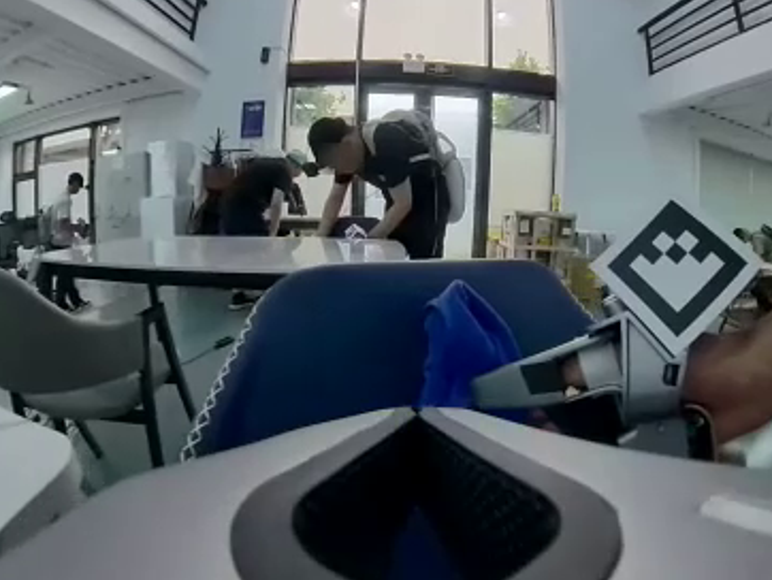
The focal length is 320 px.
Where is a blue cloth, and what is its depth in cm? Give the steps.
Position in the image: (468, 335)
Endpoints: (427, 342), (519, 349)
Span in pixels = √((519 - 427)² + (349 - 342)²) = 92 px
Real span ≈ 7.0 cm
Distance from the camera = focal length × real span / span in pixels = 320 × 7.0 / 92 = 24.3 cm
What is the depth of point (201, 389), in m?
1.365
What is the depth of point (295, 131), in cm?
382.4
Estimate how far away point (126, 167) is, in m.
3.048
